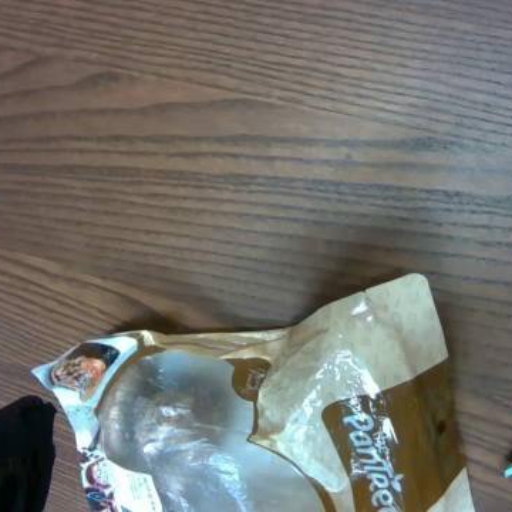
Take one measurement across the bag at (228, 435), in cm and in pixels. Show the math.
Real span ≈ 19.9 cm
Edge pixels: (82, 465), (452, 390)
Span in pixels = √((452 - 82)² + (465 - 390)²) = 378 px
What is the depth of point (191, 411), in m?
0.22
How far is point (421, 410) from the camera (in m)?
0.21
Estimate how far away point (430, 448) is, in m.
0.21
